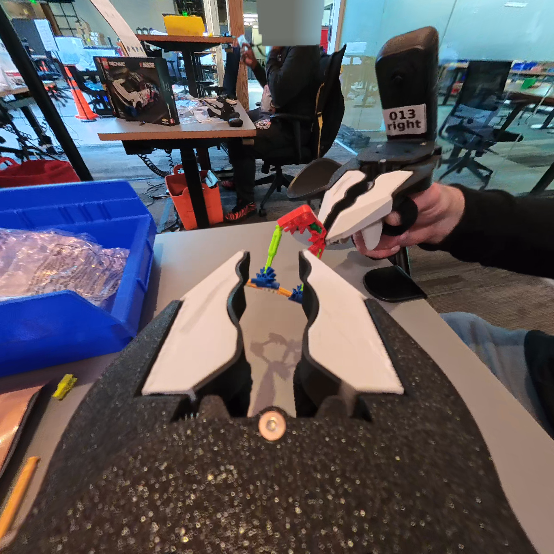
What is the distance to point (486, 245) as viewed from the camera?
0.959ft

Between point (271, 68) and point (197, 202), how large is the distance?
91.4cm

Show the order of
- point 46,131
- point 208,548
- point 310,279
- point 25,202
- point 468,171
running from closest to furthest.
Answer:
point 208,548 < point 310,279 < point 25,202 < point 468,171 < point 46,131

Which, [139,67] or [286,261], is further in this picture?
[139,67]

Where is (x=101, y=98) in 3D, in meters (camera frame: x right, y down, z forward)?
(-3.174, -3.232, 4.202)

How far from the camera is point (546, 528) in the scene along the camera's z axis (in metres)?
0.154

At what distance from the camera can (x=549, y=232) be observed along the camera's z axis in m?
0.278

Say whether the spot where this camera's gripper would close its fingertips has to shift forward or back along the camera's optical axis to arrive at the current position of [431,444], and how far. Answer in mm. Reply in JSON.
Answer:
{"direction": "back", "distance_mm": 100}

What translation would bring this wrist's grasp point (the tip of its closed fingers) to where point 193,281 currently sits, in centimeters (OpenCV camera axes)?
(-11.5, 2.1, 16.6)

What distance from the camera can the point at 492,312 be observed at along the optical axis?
1180 millimetres

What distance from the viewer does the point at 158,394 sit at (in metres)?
0.062

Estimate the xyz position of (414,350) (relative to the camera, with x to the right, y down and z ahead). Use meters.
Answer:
(0.043, 0.023, 0.073)

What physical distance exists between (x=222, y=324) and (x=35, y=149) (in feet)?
10.465

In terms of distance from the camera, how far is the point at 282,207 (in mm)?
1957

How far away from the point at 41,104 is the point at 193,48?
1600 mm

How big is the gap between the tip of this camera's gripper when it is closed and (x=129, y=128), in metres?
1.443

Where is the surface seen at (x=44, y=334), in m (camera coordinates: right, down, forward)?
(-0.191, 0.047, 0.191)

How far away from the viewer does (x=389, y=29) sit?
2202mm

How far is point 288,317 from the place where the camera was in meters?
0.275

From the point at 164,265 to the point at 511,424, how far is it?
41.8 cm

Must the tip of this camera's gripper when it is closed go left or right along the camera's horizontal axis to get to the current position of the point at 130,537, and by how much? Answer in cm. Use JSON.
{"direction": "left", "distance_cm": 2.4}

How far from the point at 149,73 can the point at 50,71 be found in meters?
6.009

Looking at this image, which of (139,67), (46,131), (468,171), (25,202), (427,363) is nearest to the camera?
(427,363)

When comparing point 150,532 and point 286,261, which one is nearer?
point 150,532

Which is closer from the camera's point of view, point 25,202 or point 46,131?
point 25,202

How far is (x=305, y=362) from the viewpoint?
0.072 metres

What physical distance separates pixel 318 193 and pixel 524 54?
2031 millimetres
